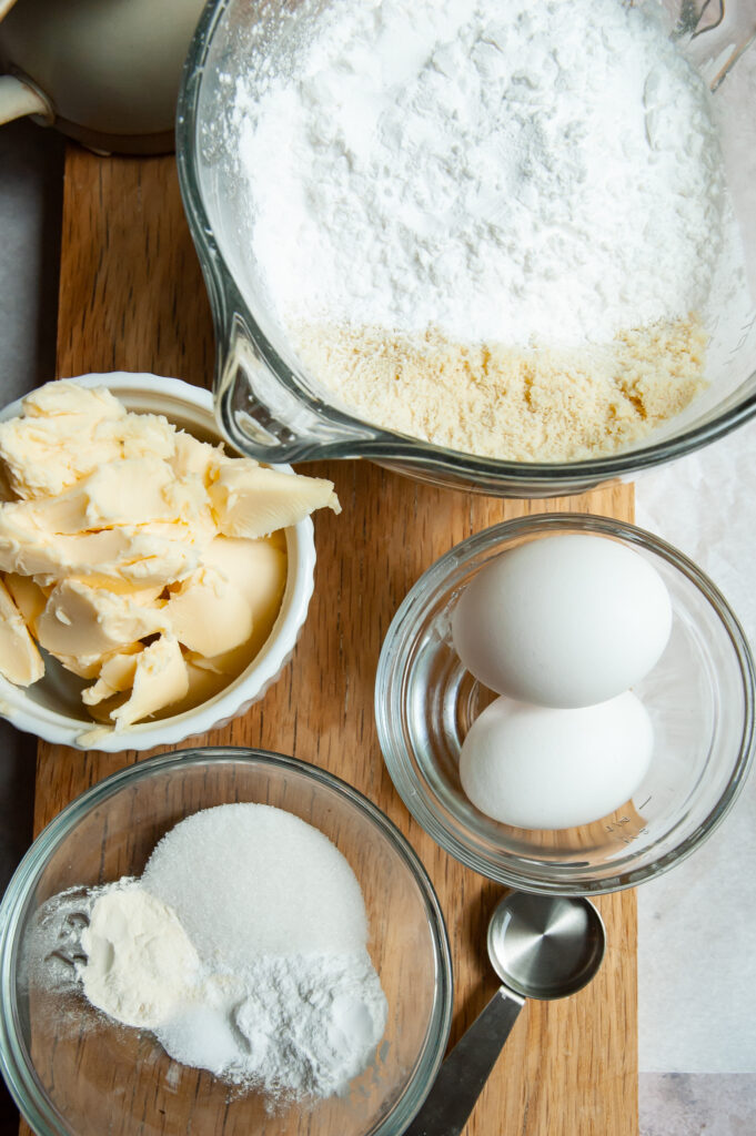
(1) i wonder if the spoon bowl at (545, 944) is wider than 3 inches
Solution: No.
(2) Tell me if the white egg at (563, 620) would slide into a 2.6 inches opening without touching the sides.
Solution: Yes.
(3) Range to the white egg at (563, 620)? Round it. Tell me briefly.
Solution: Roughly 14 inches.
(4) Tell me how far into the scene the spoon bowl at (545, 944) sits, measured from the camera. Round it. Tell me briefly.
Solution: Around 16 inches.
